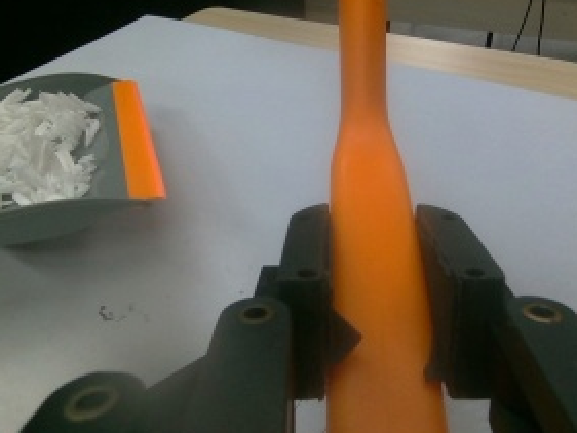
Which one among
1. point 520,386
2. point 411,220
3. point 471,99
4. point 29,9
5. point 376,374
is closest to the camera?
point 520,386

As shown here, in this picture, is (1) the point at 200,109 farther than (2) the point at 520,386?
Yes

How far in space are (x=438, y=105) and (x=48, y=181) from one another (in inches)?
10.30

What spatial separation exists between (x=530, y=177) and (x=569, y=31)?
1.225 meters

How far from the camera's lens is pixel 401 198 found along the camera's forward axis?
4.77 inches

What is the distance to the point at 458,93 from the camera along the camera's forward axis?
0.334m

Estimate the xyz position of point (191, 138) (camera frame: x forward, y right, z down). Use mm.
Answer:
(352, -73, -60)

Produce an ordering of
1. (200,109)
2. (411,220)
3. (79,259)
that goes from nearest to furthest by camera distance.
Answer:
(411,220), (79,259), (200,109)

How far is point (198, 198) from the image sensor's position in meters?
0.297

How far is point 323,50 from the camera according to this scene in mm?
429

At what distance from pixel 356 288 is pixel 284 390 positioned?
0.041 metres

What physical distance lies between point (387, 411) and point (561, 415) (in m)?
0.033

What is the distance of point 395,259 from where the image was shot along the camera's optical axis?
9.7 cm

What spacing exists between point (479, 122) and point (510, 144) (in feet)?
0.108

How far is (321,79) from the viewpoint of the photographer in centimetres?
38.6

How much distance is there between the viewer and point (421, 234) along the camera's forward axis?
0.103 meters

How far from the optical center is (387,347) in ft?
0.273

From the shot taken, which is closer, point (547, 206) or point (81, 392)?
point (81, 392)

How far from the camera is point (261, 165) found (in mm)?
311

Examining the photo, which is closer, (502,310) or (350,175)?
(502,310)

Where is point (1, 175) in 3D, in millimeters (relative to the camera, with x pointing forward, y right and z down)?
(267, -160, -23)

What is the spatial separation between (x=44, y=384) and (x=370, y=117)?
190 mm

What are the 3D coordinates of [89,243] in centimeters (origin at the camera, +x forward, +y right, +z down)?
(28.3, -11.9, 1.6)
